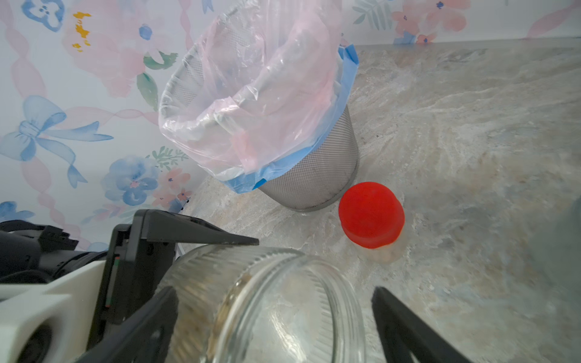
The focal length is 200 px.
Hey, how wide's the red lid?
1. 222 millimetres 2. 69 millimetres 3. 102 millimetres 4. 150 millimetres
2

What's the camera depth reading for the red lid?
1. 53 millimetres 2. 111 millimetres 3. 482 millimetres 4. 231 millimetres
4

